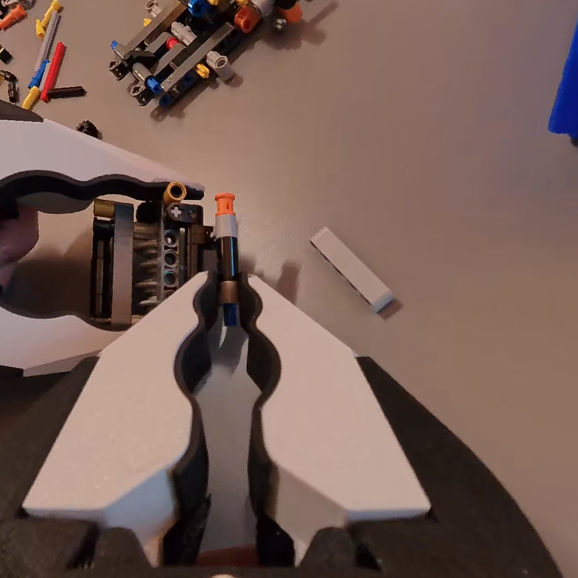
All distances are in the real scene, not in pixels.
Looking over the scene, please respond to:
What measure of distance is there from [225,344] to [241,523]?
2.61 inches

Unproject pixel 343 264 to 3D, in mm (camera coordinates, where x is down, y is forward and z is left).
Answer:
(-8, 158, -19)

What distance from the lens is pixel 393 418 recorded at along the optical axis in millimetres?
82

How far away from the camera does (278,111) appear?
0.664 ft

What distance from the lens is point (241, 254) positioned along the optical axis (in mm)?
180

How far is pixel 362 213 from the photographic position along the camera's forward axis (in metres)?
0.171

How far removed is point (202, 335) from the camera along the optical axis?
0.330 feet

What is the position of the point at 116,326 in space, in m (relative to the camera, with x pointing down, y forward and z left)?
(0.015, 0.152, 0.068)

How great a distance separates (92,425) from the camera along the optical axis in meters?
0.071

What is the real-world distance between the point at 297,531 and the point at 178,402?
0.032 m

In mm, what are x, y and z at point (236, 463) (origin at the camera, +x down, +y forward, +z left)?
(65, 147, 20)

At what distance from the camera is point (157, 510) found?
2.51 inches

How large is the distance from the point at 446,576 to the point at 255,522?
98 mm

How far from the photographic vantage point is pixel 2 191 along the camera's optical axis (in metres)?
0.135

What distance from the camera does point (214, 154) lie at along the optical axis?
204 mm
